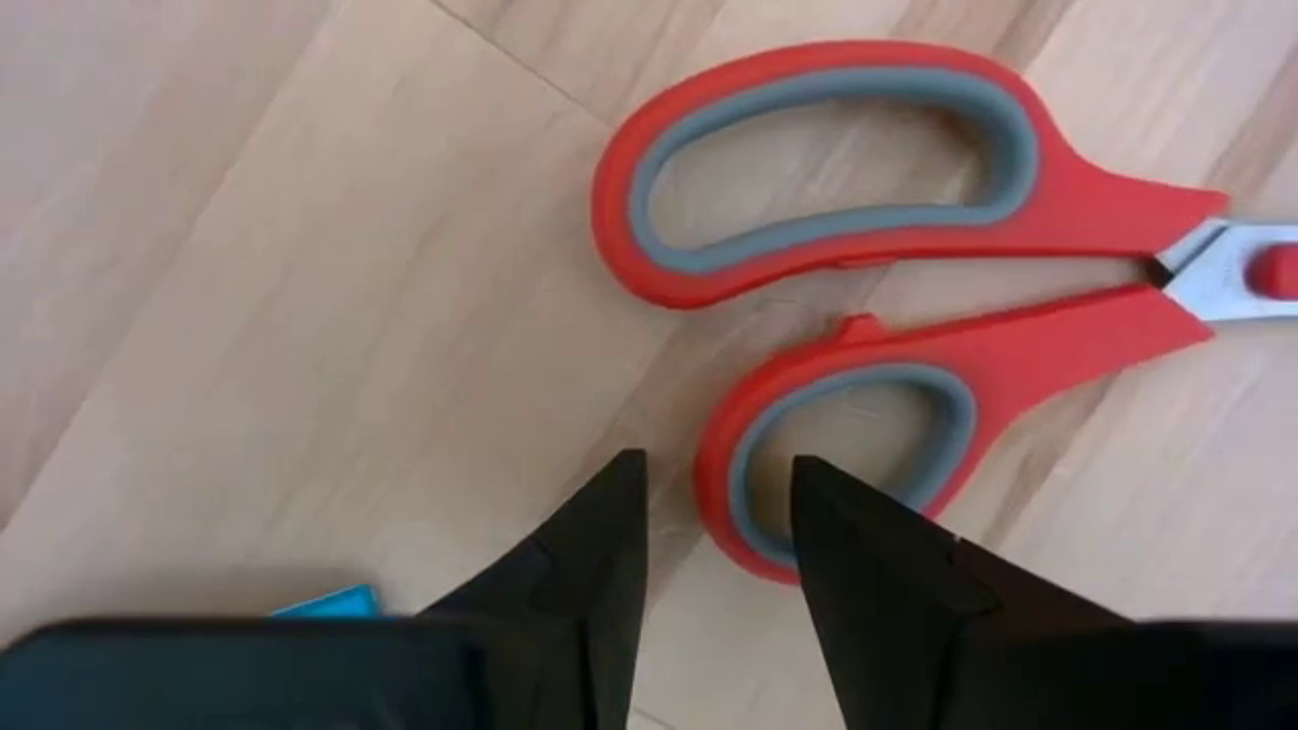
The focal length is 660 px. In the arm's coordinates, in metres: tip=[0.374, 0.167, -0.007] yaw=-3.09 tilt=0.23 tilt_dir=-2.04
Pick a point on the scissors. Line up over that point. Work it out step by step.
Scissors: pixel (1061, 209)
Going straight down, the gripper lands at: (716, 478)
Error right in the image ≈ 0.050 m
Error up in the image ≈ 0.044 m
Image right, in the arm's axes = (cos(yaw), sin(yaw)) = (cos(-3.09), sin(-3.09)) = (-0.999, -0.052)
Image up, in the arm's axes = (-sin(yaw), cos(yaw)) = (0.052, -0.999)
Move = error right * image right + error up * image up = 0.050 * (-0.999, -0.052) + 0.044 * (0.052, -0.999) = (-0.048, -0.047) m
Goal = tip + move = (0.374, 0.167) + (-0.048, -0.047) = (0.326, 0.120) m
Distance to move = sqrt((-0.048)^2 + (-0.047)^2) = 0.067 m
Lined up to begin with (within 0.02 m)? 0.067 >= 0.02, so no
